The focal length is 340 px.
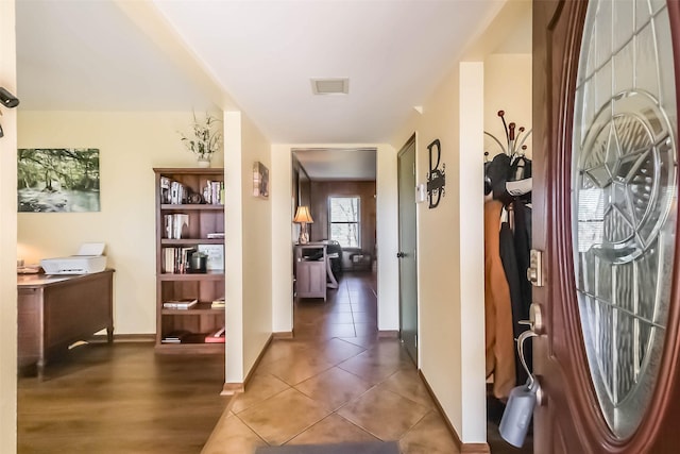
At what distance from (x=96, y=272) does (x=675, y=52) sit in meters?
4.01

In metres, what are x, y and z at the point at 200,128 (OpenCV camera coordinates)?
(-1.44, -1.02, 3.52)

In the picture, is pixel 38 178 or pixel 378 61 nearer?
pixel 378 61

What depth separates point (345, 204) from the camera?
916 centimetres

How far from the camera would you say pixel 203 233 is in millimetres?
3543

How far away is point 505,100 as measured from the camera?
7.25 ft

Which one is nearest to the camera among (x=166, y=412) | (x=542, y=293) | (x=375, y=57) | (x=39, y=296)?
(x=542, y=293)

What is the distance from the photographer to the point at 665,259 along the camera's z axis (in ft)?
1.90

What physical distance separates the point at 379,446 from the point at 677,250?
183 centimetres

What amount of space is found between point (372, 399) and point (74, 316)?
2700mm

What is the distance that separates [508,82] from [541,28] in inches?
55.7

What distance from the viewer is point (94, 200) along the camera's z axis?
11.4 feet

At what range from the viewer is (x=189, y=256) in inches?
133

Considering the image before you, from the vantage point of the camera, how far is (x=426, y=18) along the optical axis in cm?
146

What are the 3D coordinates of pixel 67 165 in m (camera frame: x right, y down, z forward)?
(-2.76, -0.62, 3.46)

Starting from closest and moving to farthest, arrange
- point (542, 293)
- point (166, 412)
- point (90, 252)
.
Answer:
point (542, 293)
point (166, 412)
point (90, 252)

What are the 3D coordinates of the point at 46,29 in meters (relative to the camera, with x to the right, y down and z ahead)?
(-1.75, -1.18, 2.04)

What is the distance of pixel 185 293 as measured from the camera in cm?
354

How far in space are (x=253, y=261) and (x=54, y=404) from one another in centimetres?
164

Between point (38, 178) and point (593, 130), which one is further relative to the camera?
point (38, 178)

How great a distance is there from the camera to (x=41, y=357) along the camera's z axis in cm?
278

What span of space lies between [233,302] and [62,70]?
219 centimetres

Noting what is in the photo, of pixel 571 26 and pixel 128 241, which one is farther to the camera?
pixel 128 241
